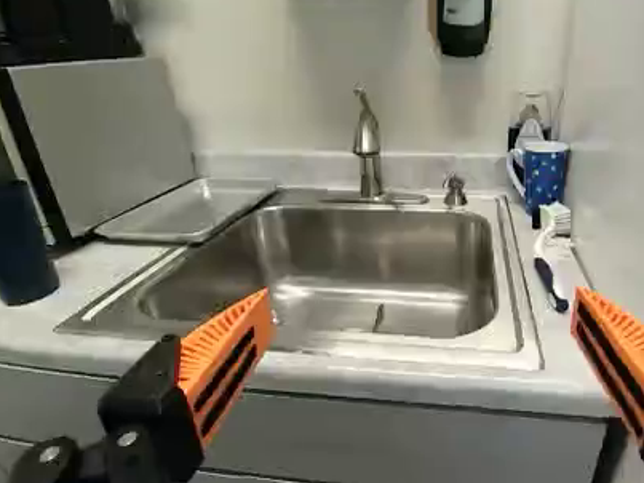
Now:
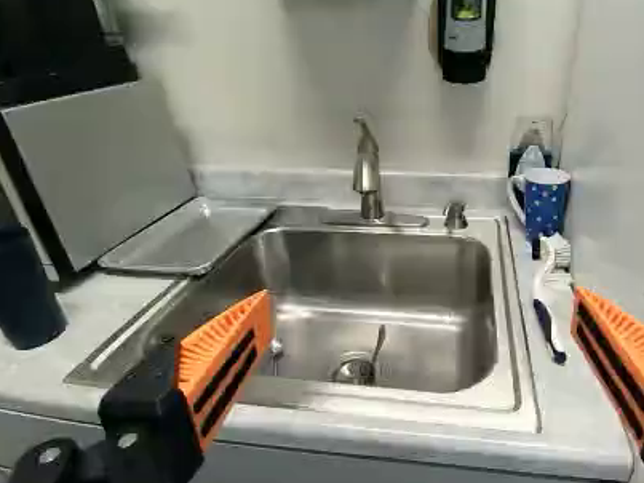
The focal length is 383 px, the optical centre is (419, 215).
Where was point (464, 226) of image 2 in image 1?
[463, 203]
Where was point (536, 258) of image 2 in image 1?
[536, 227]
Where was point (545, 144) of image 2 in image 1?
[543, 119]
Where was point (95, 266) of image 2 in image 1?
[92, 235]
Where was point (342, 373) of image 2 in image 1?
hidden
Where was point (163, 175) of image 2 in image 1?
[164, 153]
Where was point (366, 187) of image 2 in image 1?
[366, 150]
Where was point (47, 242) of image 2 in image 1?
[44, 206]
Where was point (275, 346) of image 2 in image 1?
[275, 321]
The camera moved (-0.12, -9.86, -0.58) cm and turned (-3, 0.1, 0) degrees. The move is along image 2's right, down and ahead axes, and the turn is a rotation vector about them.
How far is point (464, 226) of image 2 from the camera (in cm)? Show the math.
In image 1: (463, 203)
Lens distortion: small
Without the rotation = (463, 203) rotated by (3, -0.1, 0) degrees = (462, 183)
Disparity in y = 183 - 226 = -43 px
Pixels from centre = 183 - 215 = -32 px
Depth = (focal length × move down - pixels from centre × move ahead) / disparity = (383 × (-9.86) - (-32) × (-0.58)) / (-43) = (-3776.38 - 18.56) / (-43) = -3794.94 / (-43) = 88.3 cm
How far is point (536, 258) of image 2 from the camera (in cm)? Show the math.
In image 1: (536, 227)
Lens distortion: small
Without the rotation = (536, 227) rotated by (3, -0.1, 0) degrees = (535, 207)
Disparity in y = 207 - 258 = -51 px
Pixels from centre = 207 - 215 = -8 px
Depth = (focal length × move down - pixels from centre × move ahead) / disparity = (383 × (-9.86) - (-8) × (-0.58)) / (-51) = (-3776.38 - 4.64) / (-51) = -3781.02 / (-51) = 74.1 cm
